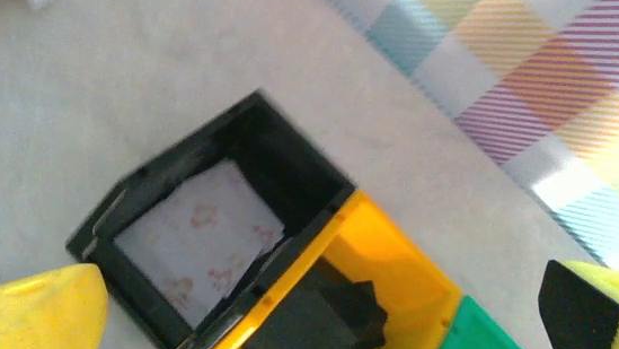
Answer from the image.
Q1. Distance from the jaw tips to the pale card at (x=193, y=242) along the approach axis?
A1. Something like 21.1 cm.

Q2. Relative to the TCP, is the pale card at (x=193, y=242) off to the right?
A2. No.

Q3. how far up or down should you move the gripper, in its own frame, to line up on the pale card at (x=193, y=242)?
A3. Shift 17.7 cm down.

